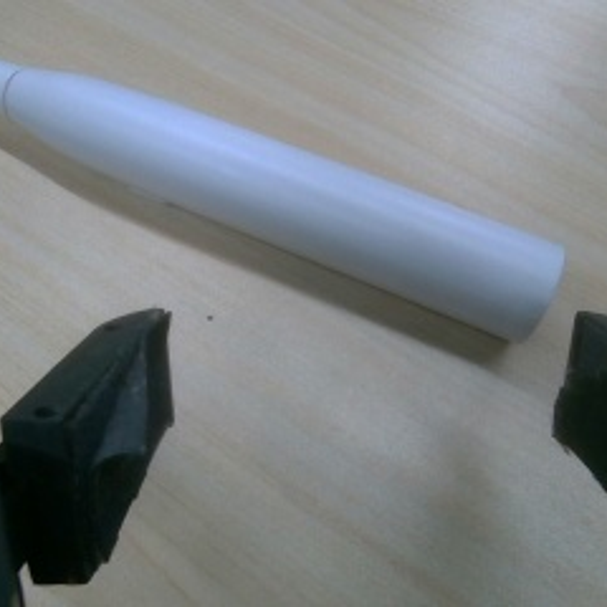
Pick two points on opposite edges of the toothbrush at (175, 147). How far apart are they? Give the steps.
Real span ≈ 2.5 cm
Opposite edges: (157, 198), (190, 110)
Apparent span = sqrt((190 - 157)^2 + (198 - 110)^2) = 94 px
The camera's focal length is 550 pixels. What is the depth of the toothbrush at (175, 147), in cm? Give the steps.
Distance = focal length * real span / apparent span = 550 * 2.5 / 94 = 14.6 cm
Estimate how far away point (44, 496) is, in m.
0.065
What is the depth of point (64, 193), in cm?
15.6
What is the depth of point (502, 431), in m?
0.138
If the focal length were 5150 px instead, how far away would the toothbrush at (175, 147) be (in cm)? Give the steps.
Distance = focal length * real span / apparent span = 5150 * 2.5 / 94 = 137.0 cm
